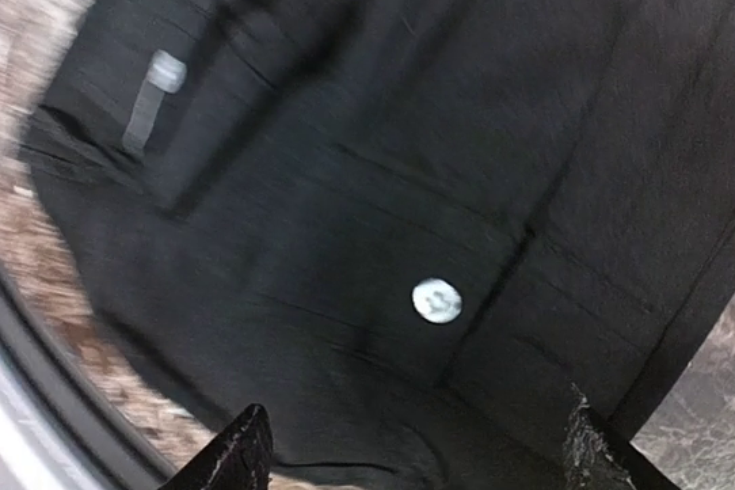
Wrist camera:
**Question:** Is the black cloth at column 539, row 88 less or more of a hazard to an arm working on the right side of the view than to one on the left? Answer in JSON.
**Answer:** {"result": "more"}

**Question:** If the camera pans right, will the black cloth at column 539, row 88 drift toward the middle of the frame? Answer in JSON.
**Answer:** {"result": "yes"}

